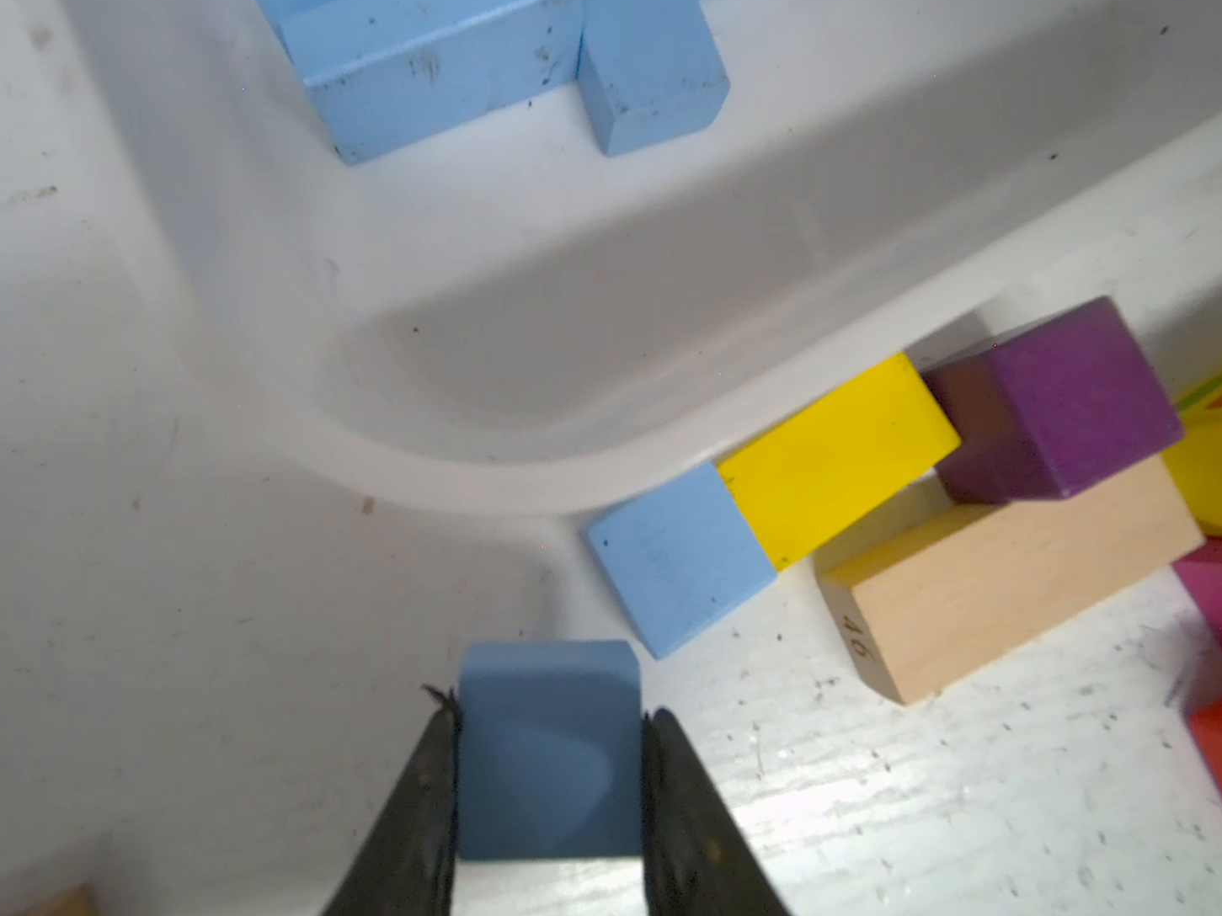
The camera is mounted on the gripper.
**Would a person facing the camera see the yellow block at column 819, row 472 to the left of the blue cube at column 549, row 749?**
yes

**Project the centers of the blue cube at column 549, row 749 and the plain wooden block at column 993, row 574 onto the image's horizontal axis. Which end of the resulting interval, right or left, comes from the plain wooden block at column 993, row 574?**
right

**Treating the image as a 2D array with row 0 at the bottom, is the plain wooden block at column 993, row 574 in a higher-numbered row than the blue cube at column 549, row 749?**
yes

